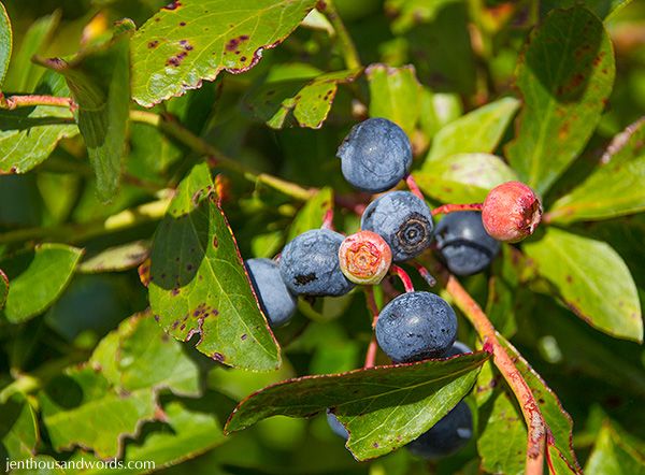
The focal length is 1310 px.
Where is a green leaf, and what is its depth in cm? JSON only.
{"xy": [371, 400], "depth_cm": 17.4}
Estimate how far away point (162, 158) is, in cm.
22.0
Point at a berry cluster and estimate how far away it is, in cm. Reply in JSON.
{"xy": [390, 247], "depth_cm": 17.8}
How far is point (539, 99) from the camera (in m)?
0.212
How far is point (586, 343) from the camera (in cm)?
24.0
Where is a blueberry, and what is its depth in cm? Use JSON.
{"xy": [416, 327], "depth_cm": 17.2}
